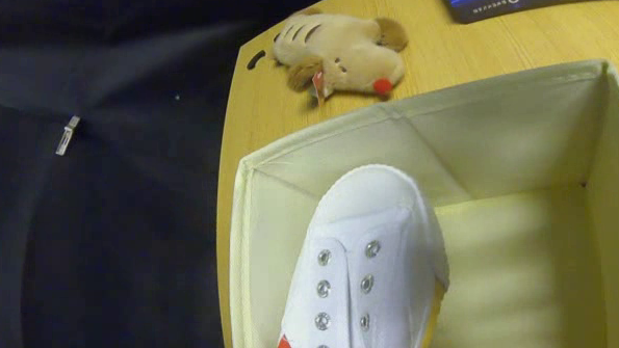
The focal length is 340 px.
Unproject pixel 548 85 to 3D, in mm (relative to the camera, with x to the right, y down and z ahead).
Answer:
(99, -52, 121)

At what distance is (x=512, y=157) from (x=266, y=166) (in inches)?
5.99

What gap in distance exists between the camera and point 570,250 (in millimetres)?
198

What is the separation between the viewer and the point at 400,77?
0.36 m

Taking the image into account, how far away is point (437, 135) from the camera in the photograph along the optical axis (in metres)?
0.17

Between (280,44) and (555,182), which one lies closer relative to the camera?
(555,182)

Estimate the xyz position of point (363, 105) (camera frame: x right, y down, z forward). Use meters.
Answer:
(0.059, -0.093, 0.391)

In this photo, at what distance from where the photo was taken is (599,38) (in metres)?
0.25

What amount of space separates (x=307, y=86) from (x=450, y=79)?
157 millimetres

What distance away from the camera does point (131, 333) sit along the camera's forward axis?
0.59 meters

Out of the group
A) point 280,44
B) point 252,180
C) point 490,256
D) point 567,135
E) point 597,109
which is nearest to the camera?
point 597,109

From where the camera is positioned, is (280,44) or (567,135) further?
(280,44)

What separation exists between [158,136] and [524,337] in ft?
2.89

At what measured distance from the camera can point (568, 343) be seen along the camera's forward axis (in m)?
0.17

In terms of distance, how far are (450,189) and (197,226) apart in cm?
67.2

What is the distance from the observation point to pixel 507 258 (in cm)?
23.0

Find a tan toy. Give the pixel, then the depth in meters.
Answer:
(341, 53), 0.367 meters

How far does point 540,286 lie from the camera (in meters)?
0.20
